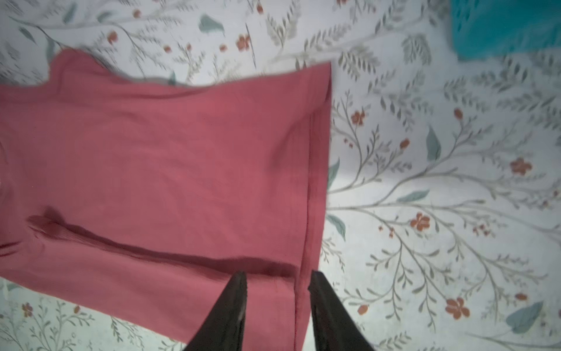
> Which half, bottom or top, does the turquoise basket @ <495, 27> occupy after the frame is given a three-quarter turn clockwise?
top
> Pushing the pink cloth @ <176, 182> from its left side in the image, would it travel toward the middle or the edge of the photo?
the middle
